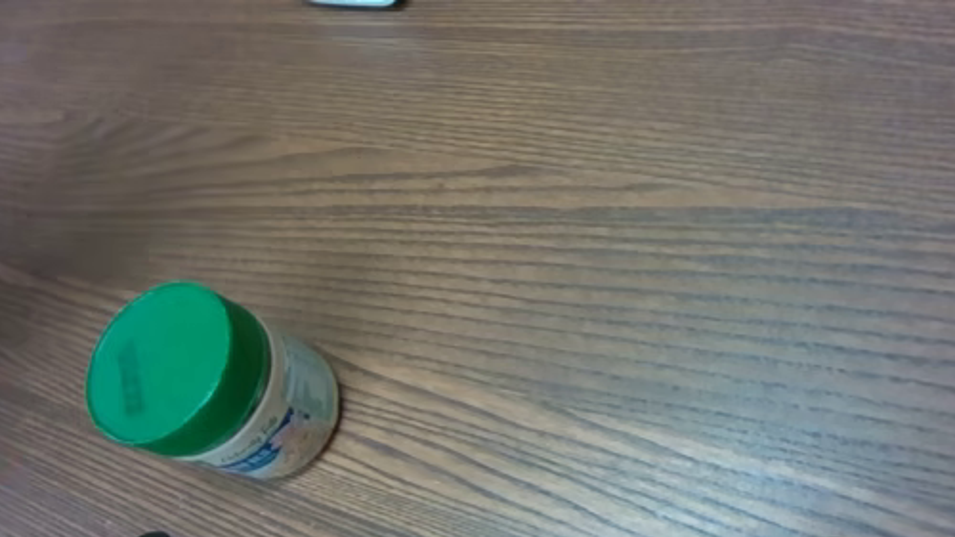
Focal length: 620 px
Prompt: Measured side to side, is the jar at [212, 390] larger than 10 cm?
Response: no

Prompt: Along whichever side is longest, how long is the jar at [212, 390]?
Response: 10.0 cm

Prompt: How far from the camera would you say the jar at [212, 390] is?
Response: 22.1 cm

